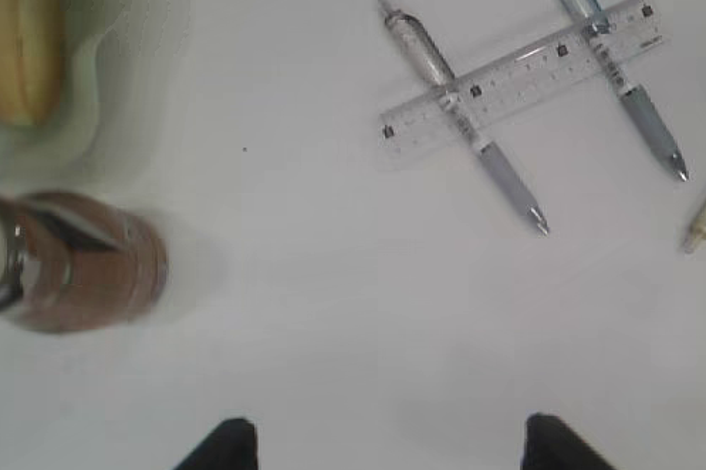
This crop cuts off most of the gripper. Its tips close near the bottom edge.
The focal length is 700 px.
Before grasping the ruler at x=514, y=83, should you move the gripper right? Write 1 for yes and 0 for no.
1
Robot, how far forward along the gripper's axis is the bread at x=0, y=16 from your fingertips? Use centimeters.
21.7 centimeters from the fingertips.
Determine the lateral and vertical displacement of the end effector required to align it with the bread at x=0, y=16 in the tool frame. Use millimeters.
It's 164 millimeters left and 71 millimeters up in the gripper's frame.
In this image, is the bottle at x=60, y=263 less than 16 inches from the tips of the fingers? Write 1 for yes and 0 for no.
1
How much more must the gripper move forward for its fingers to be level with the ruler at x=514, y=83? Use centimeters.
Roughly 27.5 centimeters.
